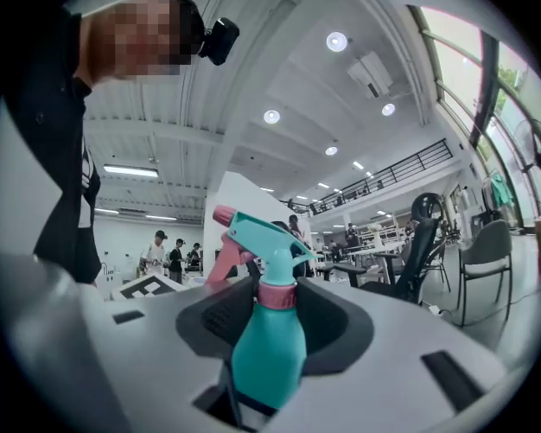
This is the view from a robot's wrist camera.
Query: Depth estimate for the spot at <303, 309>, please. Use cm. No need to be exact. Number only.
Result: 9
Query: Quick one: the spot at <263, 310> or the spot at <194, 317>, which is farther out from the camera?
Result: spot at <263, 310>
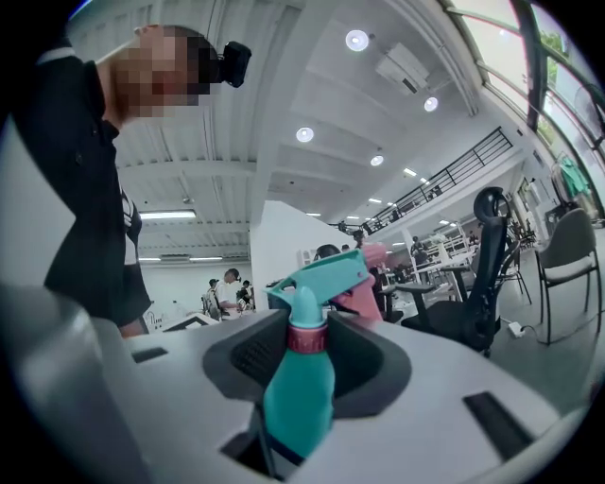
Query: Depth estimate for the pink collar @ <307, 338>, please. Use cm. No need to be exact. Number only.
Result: 9
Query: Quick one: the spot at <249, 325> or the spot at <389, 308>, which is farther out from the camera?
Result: spot at <389, 308>
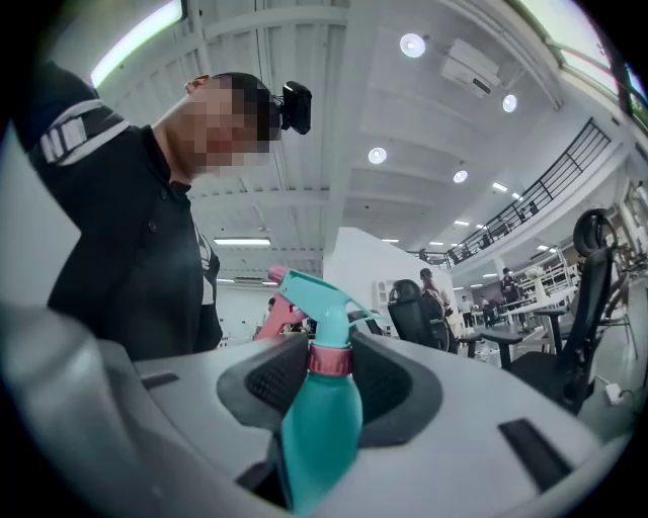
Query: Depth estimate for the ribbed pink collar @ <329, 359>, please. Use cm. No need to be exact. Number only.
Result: 9
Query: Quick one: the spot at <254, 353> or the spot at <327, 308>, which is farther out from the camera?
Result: spot at <327, 308>
